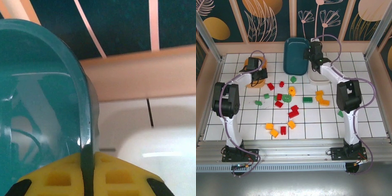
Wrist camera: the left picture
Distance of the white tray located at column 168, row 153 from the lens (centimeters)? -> That's 25.2 cm.
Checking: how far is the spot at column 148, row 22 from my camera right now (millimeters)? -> 210 mm or so.
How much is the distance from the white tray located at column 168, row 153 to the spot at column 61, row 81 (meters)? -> About 0.201 m.
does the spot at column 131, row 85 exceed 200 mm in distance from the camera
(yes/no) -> yes
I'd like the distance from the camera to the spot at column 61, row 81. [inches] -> Somewhere near 5.3 in.
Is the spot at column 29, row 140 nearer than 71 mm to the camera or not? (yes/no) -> no
